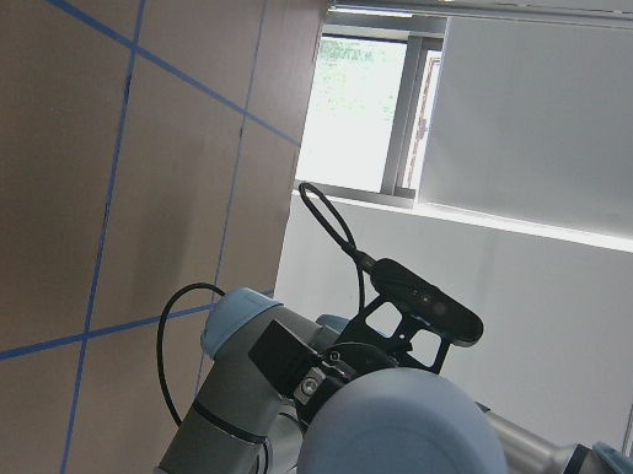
[request] what depth is the surface at (85, 446) at
[reply] ~82.0 centimetres
[request] Measured from the camera, is the surface at (250, 437) farther than the surface at (581, 187)?
[reply] No
[request] What's the camera's distance to the surface at (495, 90)?
[reply] ~246.6 centimetres
[request] Which has more distance from the camera: the surface at (184, 376) or the surface at (121, 436)?
[reply] The surface at (184, 376)
[request] Depth estimate for the surface at (203, 54), please.
[reply] ~94.0 centimetres
[request] what is distance between the surface at (495, 90) and the surface at (184, 376)
[reply] ~192.5 centimetres
[request] If I drew a straight line from the surface at (85, 446) to the surface at (203, 54), how long would it be?
[reply] ~63.8 centimetres
